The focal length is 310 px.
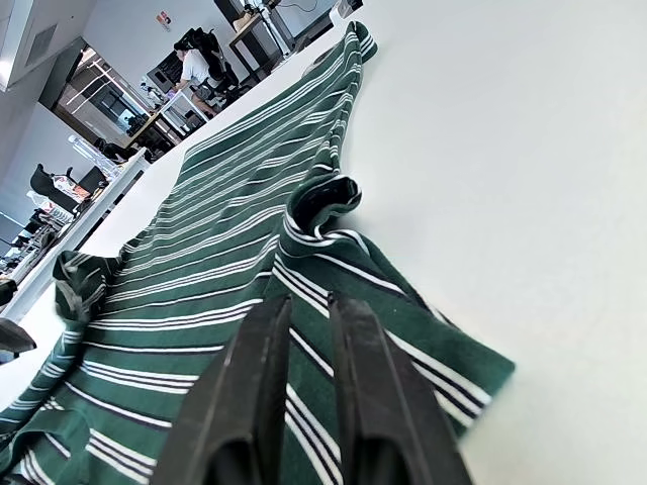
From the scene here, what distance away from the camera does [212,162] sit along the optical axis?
43.7 centimetres

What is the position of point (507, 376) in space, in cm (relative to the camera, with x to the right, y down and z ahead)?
(5.1, 3.1, 8.4)

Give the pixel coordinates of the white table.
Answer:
(506, 153)

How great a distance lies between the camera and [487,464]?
7.7cm

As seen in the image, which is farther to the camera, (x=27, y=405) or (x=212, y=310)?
(x=27, y=405)

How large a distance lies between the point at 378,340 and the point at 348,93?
253 mm

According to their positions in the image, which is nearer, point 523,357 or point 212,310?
point 523,357

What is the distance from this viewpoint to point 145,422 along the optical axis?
178 mm

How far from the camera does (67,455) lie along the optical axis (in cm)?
20.4

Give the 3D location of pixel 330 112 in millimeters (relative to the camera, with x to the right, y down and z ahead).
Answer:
(8, -137, 277)

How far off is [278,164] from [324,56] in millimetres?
189

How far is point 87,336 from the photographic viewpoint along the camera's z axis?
0.313 meters

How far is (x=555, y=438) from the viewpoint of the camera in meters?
0.072

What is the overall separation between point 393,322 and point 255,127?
0.370 meters

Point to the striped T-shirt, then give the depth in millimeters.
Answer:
(202, 263), 250 millimeters

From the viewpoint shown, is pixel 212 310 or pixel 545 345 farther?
pixel 212 310

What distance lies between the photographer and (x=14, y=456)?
0.235 metres

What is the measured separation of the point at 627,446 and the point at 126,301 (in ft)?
1.180

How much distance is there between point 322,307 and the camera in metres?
0.135
